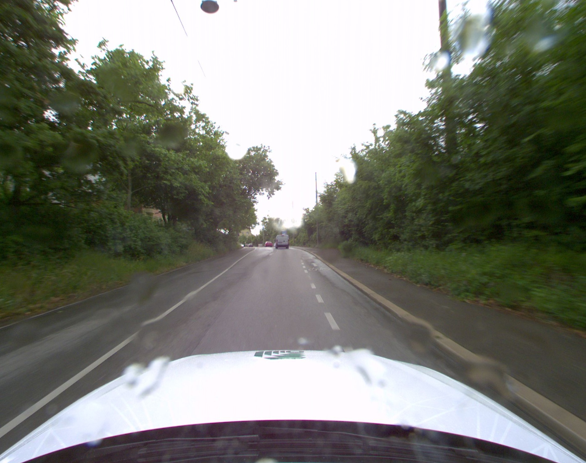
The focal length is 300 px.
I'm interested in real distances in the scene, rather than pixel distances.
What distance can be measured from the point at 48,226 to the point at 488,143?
1433 centimetres

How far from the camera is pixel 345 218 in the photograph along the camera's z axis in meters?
20.2

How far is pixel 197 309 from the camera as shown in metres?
6.53

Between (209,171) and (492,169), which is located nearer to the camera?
(492,169)

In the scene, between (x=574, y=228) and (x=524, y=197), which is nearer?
(x=574, y=228)

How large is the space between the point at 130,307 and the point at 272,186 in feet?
122

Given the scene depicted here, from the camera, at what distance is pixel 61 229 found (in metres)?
10.5

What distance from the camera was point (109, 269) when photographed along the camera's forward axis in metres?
11.6

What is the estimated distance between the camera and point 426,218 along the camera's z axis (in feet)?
32.8

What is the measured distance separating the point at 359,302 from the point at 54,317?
7.26m

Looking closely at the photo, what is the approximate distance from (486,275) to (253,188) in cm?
3674

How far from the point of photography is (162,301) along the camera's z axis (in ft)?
25.6

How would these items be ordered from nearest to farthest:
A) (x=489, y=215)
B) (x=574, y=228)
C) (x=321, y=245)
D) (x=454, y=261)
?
1. (x=574, y=228)
2. (x=489, y=215)
3. (x=454, y=261)
4. (x=321, y=245)

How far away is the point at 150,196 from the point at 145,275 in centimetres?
1052

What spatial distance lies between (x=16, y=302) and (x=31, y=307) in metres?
0.35

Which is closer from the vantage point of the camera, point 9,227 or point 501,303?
point 501,303

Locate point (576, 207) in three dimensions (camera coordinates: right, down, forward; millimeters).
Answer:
(5180, -428, 5924)

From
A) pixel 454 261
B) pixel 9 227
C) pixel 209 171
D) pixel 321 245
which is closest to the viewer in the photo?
pixel 454 261

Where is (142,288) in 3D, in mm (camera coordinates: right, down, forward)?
(-5492, 2057, 10710)

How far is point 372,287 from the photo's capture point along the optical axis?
8422mm

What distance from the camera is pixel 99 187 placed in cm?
1007

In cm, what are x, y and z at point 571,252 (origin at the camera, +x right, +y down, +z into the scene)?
(500, 38, 580)

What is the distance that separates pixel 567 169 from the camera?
4.84 meters
